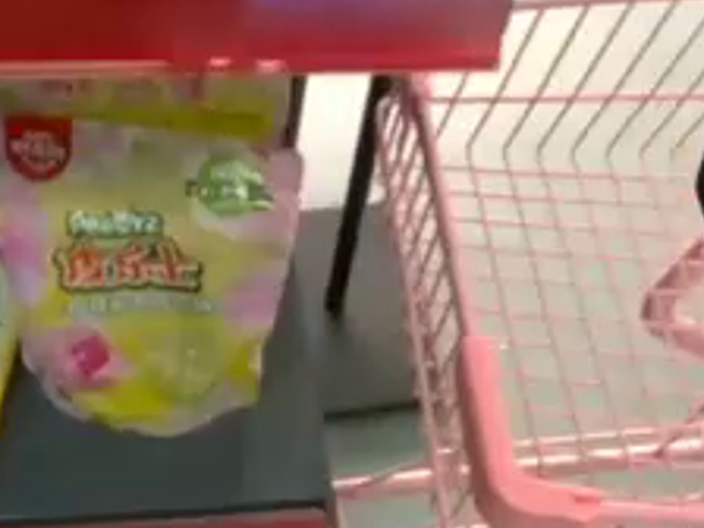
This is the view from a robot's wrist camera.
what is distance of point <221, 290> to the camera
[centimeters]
55.3 cm
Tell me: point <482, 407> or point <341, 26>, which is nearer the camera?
point <341, 26>
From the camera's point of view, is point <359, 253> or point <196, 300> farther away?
point <359, 253>
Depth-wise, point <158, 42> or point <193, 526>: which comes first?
point <158, 42>
